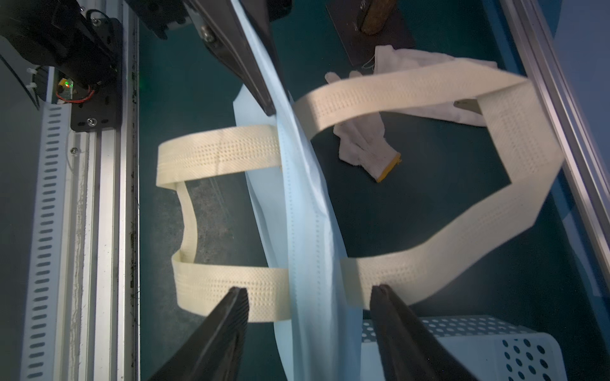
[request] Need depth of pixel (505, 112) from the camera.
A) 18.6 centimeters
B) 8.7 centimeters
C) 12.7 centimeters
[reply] C) 12.7 centimeters
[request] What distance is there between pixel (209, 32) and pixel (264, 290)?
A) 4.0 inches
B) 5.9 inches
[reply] B) 5.9 inches
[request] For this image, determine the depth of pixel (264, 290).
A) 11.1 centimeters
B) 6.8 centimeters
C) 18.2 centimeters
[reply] A) 11.1 centimeters
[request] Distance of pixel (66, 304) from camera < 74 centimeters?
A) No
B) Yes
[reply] B) Yes
